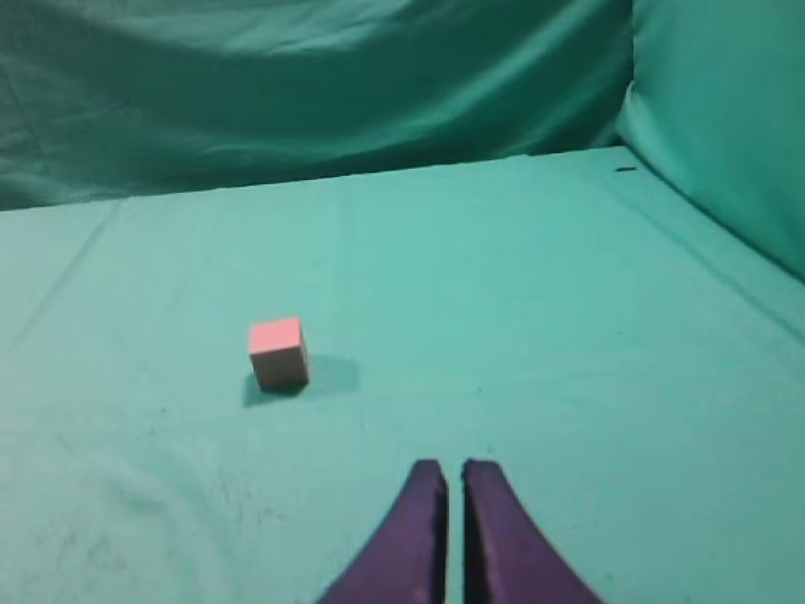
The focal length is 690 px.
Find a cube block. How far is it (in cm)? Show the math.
Location: (279, 353)
Opposite edges: (271, 320), (286, 393)
Apparent size = √((286 - 271)² + (393 - 320)²) = 75 px
Real size ≈ 4.3 cm
Depth = focal length · real size / apparent size = 690 · 4.3 / 75 = 39.6 cm
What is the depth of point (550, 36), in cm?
60.3
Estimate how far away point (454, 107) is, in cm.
63.3
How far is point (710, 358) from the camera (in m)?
0.390
